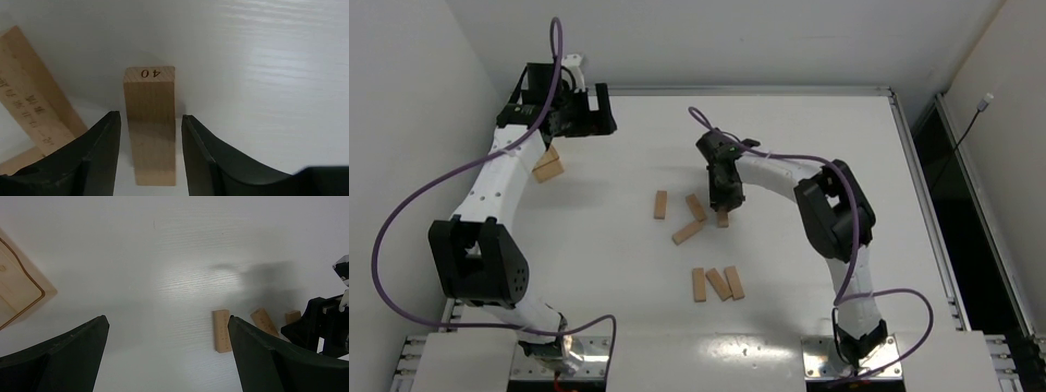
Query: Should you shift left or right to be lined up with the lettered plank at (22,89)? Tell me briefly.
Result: Left, no doubt.
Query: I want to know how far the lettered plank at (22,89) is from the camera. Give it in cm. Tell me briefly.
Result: Estimated at 13.5 cm.
